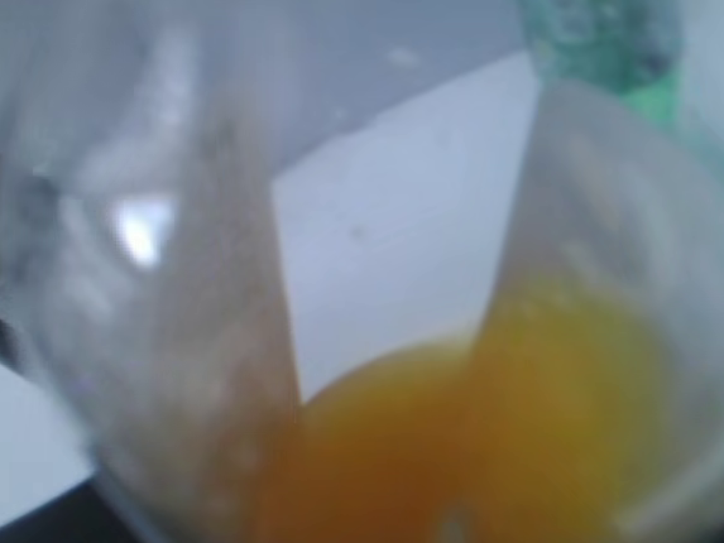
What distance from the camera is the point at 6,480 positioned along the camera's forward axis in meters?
0.322

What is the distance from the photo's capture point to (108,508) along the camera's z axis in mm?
74

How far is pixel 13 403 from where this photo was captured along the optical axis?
35.5cm

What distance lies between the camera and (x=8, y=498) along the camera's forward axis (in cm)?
31.5

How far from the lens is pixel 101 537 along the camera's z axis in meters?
0.067

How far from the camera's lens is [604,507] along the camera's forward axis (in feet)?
0.269

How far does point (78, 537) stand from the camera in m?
0.067

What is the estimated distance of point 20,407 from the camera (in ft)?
1.149

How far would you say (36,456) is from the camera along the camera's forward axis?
1.067 ft
